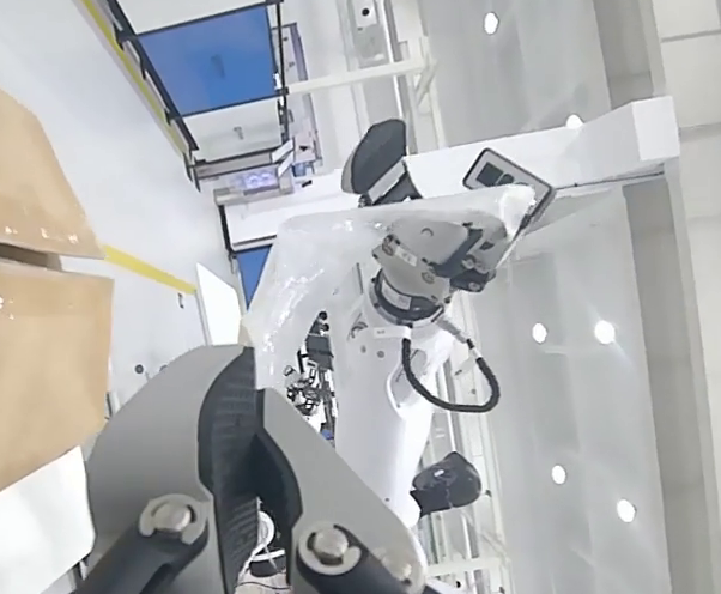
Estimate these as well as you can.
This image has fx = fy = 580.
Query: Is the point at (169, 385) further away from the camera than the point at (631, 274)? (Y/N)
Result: N
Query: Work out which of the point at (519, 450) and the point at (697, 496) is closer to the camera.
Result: the point at (697, 496)
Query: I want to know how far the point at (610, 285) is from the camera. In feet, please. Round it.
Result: 19 ft
